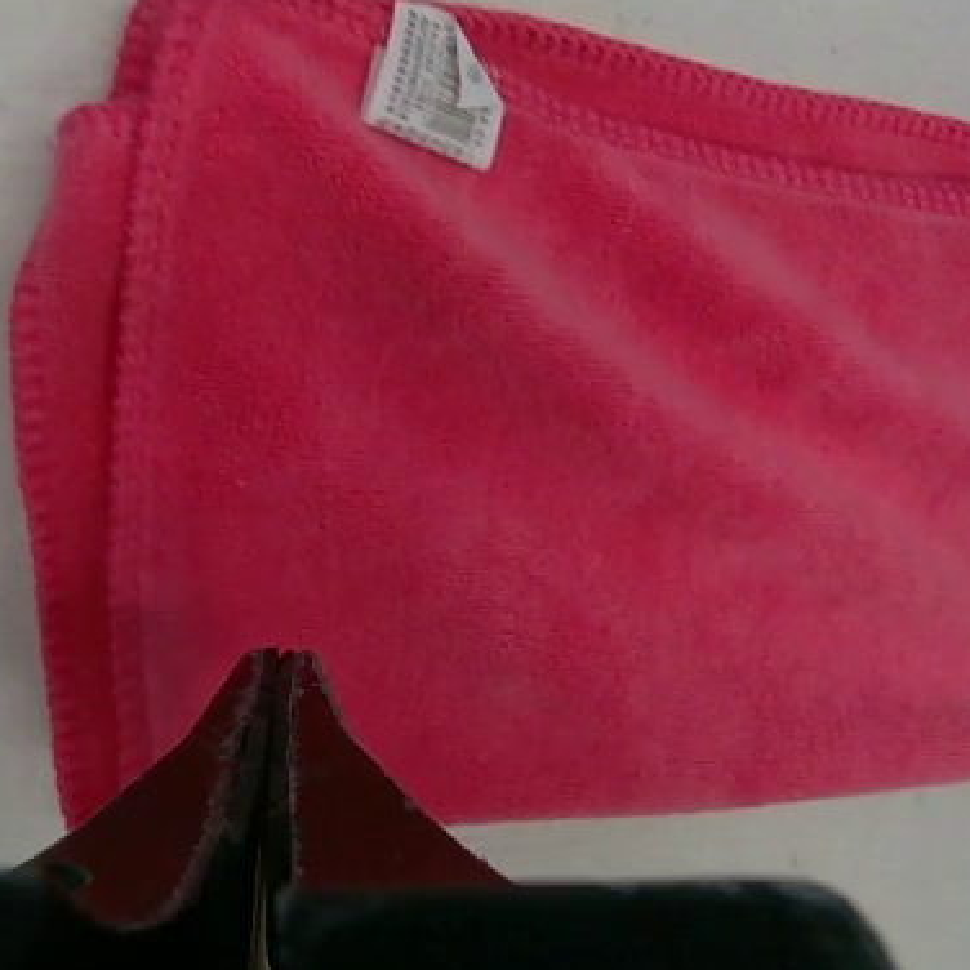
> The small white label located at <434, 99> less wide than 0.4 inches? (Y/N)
N
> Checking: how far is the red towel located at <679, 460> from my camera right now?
20.4 centimeters
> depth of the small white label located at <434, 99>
17.9 centimeters
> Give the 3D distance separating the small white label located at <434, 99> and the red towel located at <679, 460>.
8.6 centimeters
